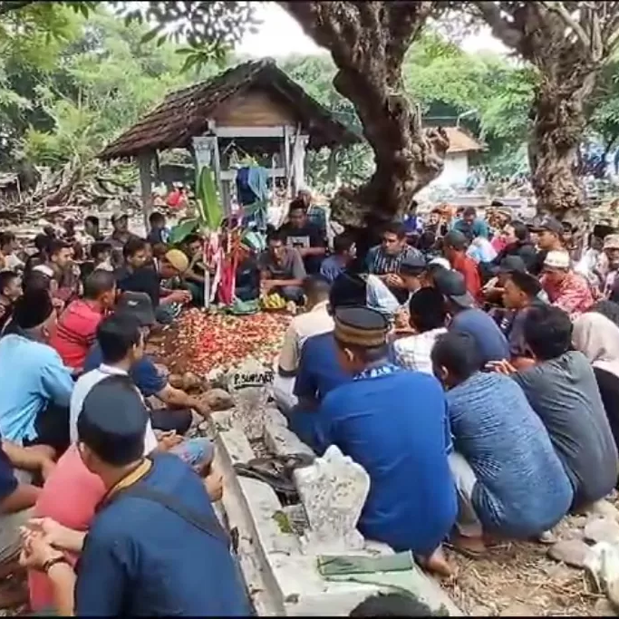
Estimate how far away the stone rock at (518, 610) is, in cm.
353.3
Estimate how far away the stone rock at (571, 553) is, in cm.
413.7
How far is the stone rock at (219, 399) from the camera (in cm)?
633.2
